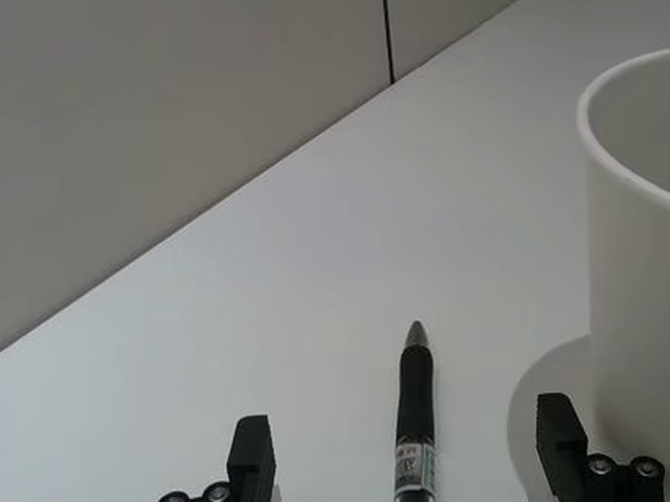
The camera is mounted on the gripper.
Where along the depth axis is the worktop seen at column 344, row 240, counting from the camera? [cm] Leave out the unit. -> 30.8
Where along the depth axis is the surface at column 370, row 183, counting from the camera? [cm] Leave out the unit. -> 34.6
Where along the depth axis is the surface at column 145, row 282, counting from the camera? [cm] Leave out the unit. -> 30.1
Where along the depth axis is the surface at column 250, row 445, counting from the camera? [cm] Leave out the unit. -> 17.2
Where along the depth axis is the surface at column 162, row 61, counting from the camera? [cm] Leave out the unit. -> 29.7
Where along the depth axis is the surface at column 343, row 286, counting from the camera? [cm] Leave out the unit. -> 28.1
